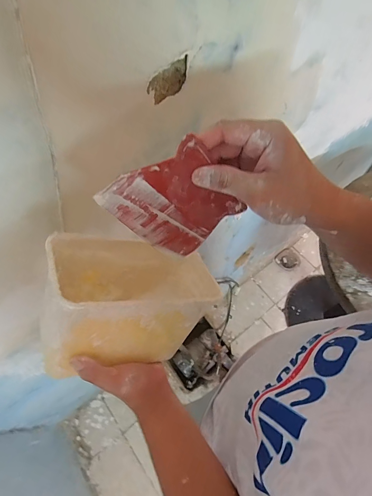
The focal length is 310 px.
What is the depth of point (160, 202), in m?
0.30
